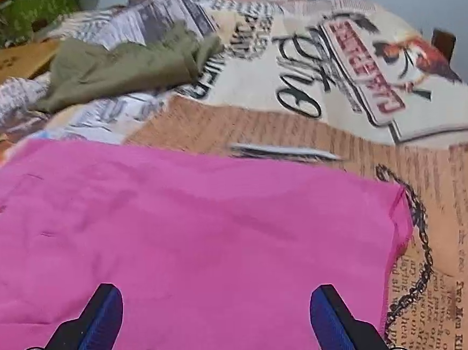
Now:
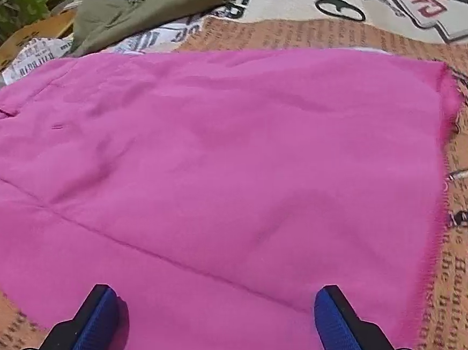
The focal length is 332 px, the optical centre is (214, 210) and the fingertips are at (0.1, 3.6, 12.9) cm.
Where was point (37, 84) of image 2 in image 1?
[19, 176]
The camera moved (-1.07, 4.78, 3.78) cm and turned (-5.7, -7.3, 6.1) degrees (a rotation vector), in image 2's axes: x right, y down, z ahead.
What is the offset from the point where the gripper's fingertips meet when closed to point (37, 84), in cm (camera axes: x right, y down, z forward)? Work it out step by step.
In image 1: (19, 176)
Lens distortion: too large to triangulate
Depth ≈ 22.6 cm
Right of the camera ≈ -14.2 cm
Down from the camera ≈ -10.1 cm
From the fingertips = (right, down, depth) − fingertips = (-14.2, -10.1, 22.6) − (0.1, 3.6, 12.9) = (-14.3, -13.7, 9.7) cm
If I closed now, would that point be between the fingertips? no
